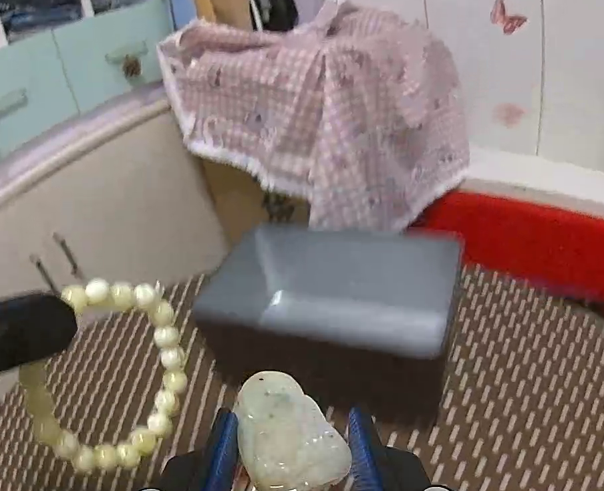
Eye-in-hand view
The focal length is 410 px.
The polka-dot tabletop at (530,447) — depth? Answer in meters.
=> 0.183 m
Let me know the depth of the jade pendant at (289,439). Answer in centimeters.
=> 10.9 cm
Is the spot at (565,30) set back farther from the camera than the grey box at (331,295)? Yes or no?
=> yes
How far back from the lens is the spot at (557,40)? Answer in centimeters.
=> 105.2 cm
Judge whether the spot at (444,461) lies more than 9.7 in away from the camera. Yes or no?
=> no
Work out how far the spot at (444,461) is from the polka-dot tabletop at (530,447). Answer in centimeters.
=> 5.2 cm
